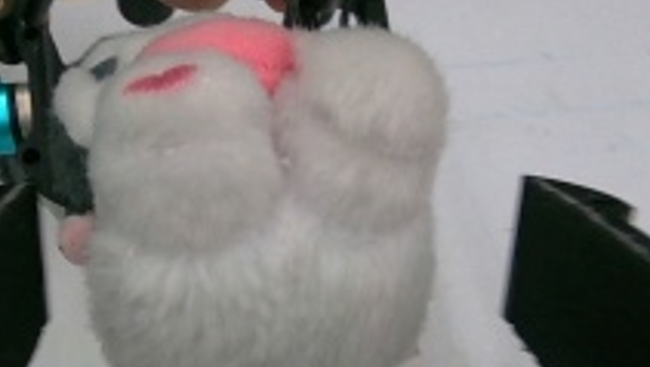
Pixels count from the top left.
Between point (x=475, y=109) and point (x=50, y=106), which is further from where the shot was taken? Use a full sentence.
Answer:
Of point (x=50, y=106) and point (x=475, y=109), the more remote from the camera is point (x=475, y=109).
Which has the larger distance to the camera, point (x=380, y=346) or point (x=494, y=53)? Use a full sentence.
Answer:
Of point (x=380, y=346) and point (x=494, y=53), the camera is farther from point (x=494, y=53).
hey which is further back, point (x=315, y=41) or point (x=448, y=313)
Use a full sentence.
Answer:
When point (x=315, y=41) and point (x=448, y=313) are compared by camera distance, the farther is point (x=448, y=313).
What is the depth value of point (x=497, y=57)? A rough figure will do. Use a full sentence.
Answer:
Measured from the camera, point (x=497, y=57) is 477 mm away.
